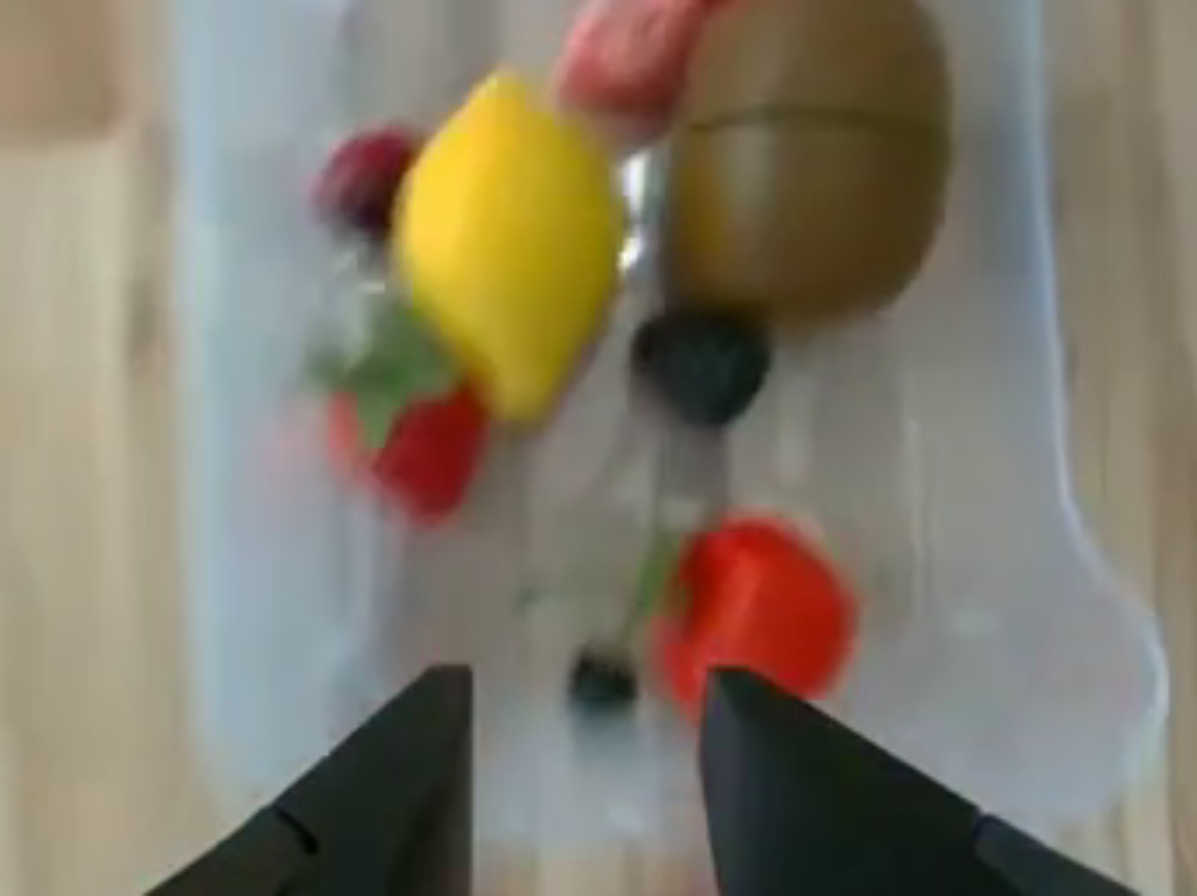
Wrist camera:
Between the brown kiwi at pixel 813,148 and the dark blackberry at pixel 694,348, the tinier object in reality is the dark blackberry.
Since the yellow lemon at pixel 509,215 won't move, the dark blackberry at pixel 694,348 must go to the left in the image to meet it.
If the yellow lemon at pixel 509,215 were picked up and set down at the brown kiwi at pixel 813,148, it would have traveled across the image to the right.
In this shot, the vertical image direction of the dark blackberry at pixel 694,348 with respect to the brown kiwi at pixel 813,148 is down.
